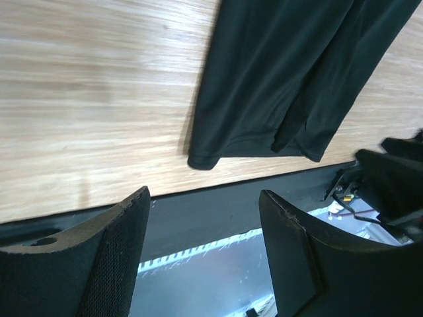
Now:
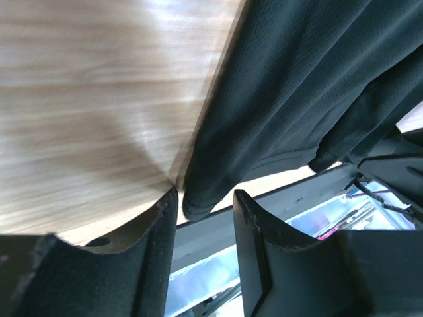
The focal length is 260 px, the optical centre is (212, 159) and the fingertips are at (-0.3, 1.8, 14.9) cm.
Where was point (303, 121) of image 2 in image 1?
[258, 105]
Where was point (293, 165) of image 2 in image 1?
[258, 145]
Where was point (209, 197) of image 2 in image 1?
[203, 149]
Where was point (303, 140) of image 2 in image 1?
[263, 126]
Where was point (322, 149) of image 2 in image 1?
[278, 135]
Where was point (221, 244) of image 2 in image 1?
[212, 232]
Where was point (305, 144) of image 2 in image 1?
[265, 129]
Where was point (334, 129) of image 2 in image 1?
[284, 120]
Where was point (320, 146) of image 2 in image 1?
[277, 133]
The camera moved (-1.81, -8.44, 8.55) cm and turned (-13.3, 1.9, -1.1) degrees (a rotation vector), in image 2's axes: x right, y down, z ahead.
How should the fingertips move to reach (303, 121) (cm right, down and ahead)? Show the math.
In image 1: (258, 105)
Lens distortion: small
Corrected for the turn = (258, 105) rotated by (13.3, -1.9, 1.1) degrees = (254, 39)
Parallax in y = 39 - 121 = -82 px
Pixels from centre = 39 - 159 = -120 px
Depth = (focal length · move down - pixels from centre · move ahead) / parallax = (260 · (-8.44) - (-120) · 8.55) / (-82) = (-2194.4 - (-1026)) / (-82) = -1168.4 / (-82) = 14.2 cm
Right of the camera = (x - centre x) · depth / focal length = (303 - 212) · 14.2 / 260 = 5.0 cm
Down from the camera = (y - centre y) · depth / focal length = (121 - 159) · 14.2 / 260 = -2.1 cm
Offset = (right, down, depth) - fingertips = (5.0, -2.1, 14.2) - (-0.3, 1.8, 14.9) = (5.3, -3.9, -0.7) cm
Between the fingers? no
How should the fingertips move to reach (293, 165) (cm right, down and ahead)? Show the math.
In image 1: (258, 145)
Lens distortion: small
Corrected for the turn = (258, 145) rotated by (13.3, -1.9, 1.1) degrees = (252, 84)
Parallax in y = 84 - 165 = -81 px
Pixels from centre = 84 - 159 = -75 px
Depth = (focal length · move down - pixels from centre · move ahead) / parallax = (260 · (-8.44) - (-75) · 8.55) / (-81) = (-2194.4 - (-641.25)) / (-81) = -1553.15 / (-81) = 19.2 cm
Right of the camera = (x - centre x) · depth / focal length = (293 - 212) · 19.2 / 260 = 6.0 cm
Down from the camera = (y - centre y) · depth / focal length = (165 - 159) · 19.2 / 260 = 0.4 cm
Offset = (right, down, depth) - fingertips = (6.0, 0.4, 19.2) - (-0.3, 1.8, 14.9) = (6.3, -1.4, 4.3) cm
Between the fingers? no
